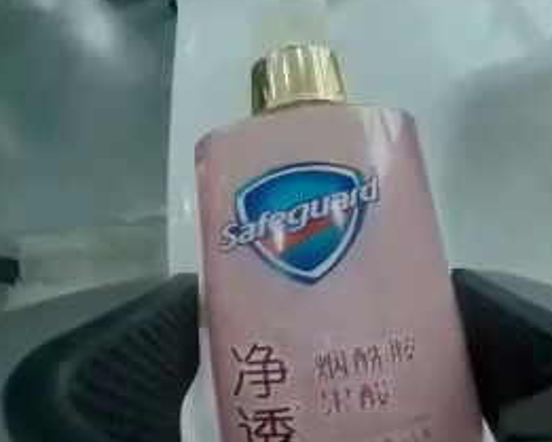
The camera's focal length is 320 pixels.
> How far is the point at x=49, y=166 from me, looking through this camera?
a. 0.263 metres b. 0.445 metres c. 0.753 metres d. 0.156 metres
c
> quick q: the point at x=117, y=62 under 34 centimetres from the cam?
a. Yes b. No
b
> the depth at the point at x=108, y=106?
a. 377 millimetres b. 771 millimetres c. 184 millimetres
b
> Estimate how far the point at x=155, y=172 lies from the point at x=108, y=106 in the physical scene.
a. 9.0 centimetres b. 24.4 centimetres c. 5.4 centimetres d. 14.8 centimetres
b
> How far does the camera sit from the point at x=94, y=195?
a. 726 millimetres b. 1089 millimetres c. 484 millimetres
a
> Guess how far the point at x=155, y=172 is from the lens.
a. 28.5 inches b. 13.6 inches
a
